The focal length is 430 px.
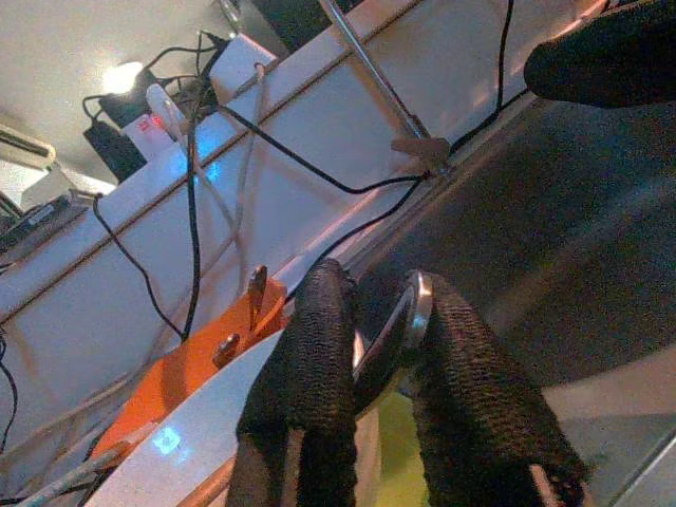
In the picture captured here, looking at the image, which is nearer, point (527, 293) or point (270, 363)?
point (270, 363)

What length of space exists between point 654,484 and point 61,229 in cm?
53.7

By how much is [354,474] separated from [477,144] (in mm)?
567

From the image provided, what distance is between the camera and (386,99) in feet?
1.723

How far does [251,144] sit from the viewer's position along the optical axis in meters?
0.513

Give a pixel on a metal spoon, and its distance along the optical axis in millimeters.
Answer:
(398, 327), 81 millimeters

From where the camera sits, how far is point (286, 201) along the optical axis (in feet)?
1.729

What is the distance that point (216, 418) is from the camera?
23.1 cm

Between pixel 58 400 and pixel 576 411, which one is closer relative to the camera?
pixel 576 411

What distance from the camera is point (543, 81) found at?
0.142m

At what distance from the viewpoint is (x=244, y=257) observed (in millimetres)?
520

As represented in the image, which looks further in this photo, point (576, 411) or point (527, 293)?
point (527, 293)

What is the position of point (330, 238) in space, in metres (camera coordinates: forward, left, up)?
(0.544, 0.013, 0.021)

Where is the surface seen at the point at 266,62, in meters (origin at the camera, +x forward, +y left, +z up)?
(0.493, 0.086, 0.223)

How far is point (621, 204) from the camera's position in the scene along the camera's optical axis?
52.1cm

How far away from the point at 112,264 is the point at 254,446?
0.495 metres

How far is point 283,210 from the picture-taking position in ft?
1.730

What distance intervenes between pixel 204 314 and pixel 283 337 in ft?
1.536
